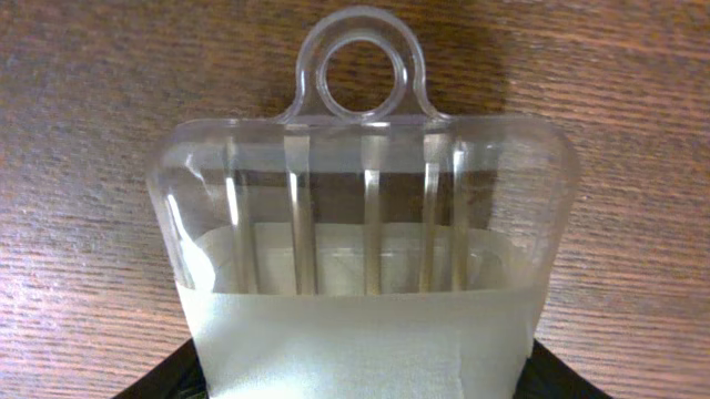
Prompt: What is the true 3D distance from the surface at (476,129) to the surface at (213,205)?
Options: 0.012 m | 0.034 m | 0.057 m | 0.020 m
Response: 0.057 m

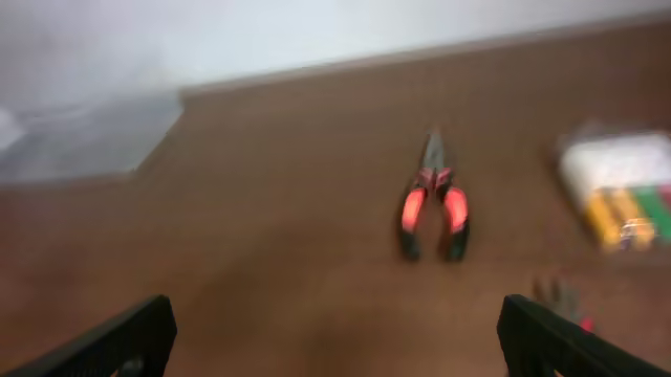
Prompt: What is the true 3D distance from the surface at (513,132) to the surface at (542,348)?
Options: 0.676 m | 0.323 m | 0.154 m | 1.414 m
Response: 0.323 m

